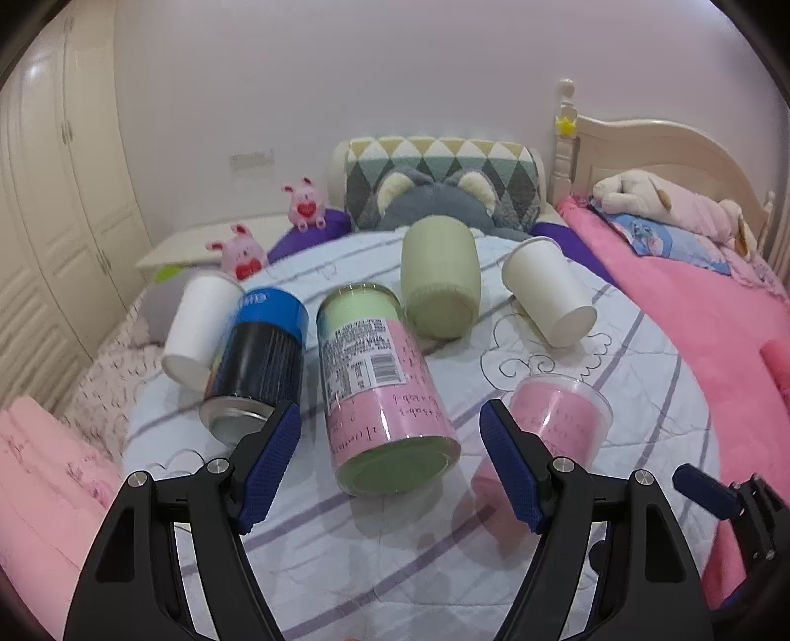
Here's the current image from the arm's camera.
Input: If the white paper cup at (198, 326) were pushed directly away from the centre of the photo, which way would it move in the image, left or right?
A: right
B: left
Output: B
Input: Which is horizontally closer to the image's left edge, the green cup at (440, 281) or the white paper cup at (198, 326)?
A: the green cup
B: the white paper cup
Output: B
